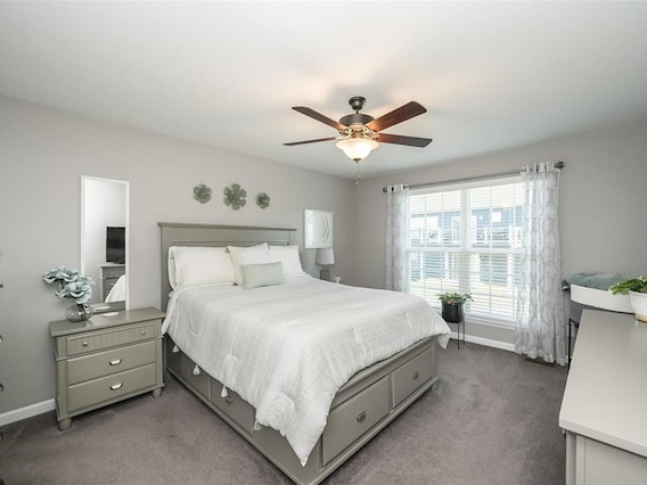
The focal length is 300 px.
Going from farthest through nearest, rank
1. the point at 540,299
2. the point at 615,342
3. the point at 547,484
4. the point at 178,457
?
the point at 540,299 > the point at 178,457 > the point at 547,484 > the point at 615,342

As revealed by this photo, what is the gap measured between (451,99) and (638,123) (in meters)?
2.09

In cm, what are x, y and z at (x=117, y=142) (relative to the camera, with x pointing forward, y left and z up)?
(293, 196, 96)

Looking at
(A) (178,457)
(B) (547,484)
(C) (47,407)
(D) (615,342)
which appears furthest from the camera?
(C) (47,407)

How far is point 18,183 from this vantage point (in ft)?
8.07

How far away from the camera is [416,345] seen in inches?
95.9

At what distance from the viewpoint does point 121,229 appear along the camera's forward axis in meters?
2.97

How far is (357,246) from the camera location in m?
5.44

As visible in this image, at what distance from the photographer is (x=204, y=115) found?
8.98 ft

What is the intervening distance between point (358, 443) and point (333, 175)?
3.97 meters

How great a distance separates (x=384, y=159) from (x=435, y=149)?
71cm

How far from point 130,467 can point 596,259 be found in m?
4.45

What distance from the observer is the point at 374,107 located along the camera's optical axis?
2456 millimetres

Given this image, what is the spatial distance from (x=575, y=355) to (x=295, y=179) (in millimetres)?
3865

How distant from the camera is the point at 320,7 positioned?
1.44 metres

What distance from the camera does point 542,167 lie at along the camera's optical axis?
129 inches

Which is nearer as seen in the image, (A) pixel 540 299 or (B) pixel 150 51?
(B) pixel 150 51

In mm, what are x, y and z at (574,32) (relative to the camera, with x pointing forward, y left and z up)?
(1545, -1366, 1140)

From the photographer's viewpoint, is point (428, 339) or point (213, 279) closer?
point (428, 339)

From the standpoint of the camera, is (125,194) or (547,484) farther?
(125,194)

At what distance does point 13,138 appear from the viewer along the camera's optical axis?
2443 mm

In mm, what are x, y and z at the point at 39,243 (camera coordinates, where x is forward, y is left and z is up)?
(2539, 2327, -5)

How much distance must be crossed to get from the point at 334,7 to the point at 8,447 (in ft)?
11.2
